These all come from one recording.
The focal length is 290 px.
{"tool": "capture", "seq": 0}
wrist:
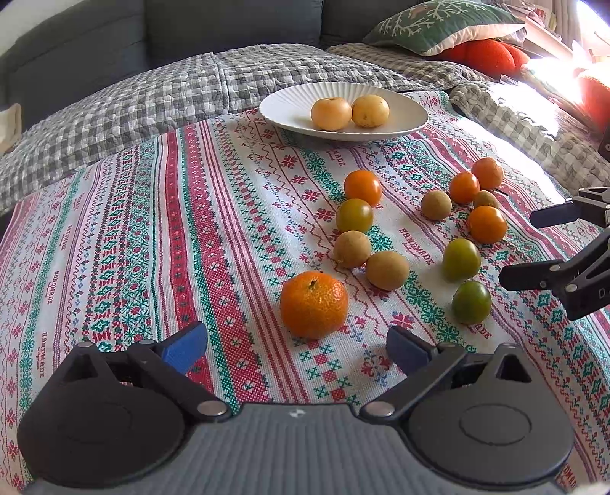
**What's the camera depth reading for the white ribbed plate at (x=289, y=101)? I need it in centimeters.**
35.3cm

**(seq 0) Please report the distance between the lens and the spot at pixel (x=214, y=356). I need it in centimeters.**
15.5cm

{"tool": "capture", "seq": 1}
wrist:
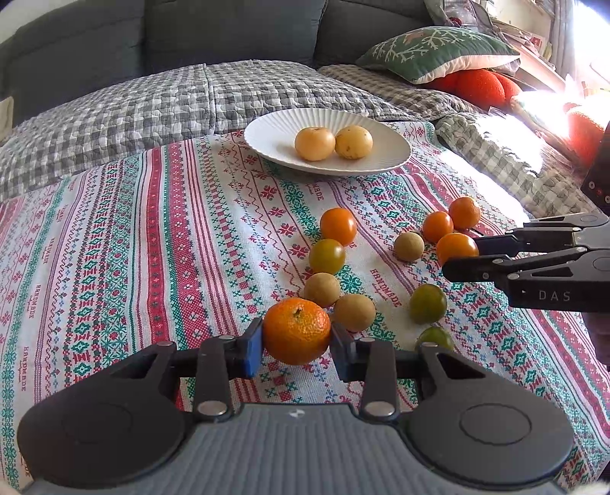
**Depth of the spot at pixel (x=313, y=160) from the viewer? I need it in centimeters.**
33.9cm

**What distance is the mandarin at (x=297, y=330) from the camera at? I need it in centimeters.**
13.4cm

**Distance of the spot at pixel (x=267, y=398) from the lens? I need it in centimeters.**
15.0cm

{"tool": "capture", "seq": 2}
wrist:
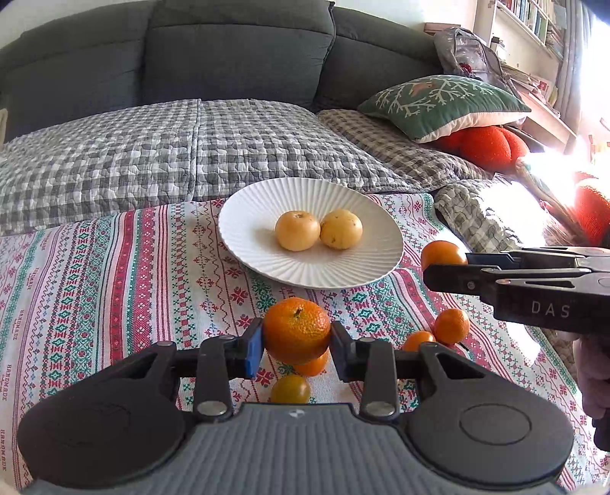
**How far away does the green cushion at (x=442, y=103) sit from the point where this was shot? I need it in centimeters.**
49.5cm

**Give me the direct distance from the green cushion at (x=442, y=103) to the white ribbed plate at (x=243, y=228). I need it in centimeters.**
52.3cm

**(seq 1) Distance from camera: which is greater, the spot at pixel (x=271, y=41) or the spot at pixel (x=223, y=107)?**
The spot at pixel (x=271, y=41)

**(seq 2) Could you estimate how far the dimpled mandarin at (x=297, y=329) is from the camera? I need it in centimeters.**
13.3cm

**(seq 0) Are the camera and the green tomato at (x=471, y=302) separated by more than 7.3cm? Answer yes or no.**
Yes

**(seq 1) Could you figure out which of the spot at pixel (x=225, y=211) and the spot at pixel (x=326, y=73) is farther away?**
The spot at pixel (x=326, y=73)

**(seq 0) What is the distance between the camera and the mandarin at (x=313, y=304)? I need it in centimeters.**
14.2cm

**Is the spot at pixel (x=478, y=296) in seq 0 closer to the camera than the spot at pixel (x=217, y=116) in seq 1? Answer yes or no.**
Yes

